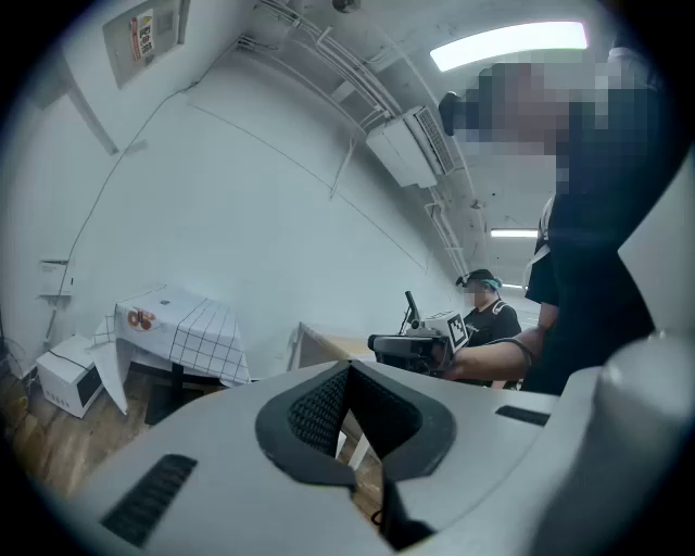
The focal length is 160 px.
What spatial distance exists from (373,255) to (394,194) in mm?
1102

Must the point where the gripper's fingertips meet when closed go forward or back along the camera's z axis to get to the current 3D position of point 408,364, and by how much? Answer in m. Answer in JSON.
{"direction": "forward", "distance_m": 0.155}

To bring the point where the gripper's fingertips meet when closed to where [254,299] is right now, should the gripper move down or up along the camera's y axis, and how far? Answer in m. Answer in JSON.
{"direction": "down", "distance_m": 0.121}

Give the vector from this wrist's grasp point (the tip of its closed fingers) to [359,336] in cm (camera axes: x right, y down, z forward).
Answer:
(17.6, 73.7, 208.2)

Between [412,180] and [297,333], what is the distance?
7.859 ft

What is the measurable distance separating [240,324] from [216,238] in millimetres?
739

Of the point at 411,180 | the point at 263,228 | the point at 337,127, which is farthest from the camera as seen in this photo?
the point at 411,180

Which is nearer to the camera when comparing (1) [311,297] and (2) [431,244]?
(1) [311,297]

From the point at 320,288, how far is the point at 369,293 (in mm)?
778

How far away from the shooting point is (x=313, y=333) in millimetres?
1350

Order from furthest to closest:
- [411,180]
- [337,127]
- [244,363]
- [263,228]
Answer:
[411,180] > [337,127] > [263,228] > [244,363]

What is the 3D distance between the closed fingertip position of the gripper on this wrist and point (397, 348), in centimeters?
17.1

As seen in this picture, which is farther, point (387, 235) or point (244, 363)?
point (387, 235)

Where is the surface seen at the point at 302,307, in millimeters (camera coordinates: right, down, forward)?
(-448, 291, 1609)

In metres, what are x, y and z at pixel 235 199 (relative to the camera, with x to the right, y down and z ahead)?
(-0.908, -0.653, 1.103)

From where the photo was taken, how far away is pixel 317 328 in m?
1.530

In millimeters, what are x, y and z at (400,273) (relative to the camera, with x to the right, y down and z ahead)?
(890, -102, 2644)

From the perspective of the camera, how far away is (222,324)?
0.766 m

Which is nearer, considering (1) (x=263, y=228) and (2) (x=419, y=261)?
(1) (x=263, y=228)

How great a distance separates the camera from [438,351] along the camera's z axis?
255mm

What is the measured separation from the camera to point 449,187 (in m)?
2.387

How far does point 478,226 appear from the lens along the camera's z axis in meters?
2.983

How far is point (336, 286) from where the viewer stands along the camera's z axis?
184.6 centimetres

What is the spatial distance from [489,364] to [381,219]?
2226mm

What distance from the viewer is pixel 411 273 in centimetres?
287.2

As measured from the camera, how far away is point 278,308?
4.769ft

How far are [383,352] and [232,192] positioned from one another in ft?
5.029
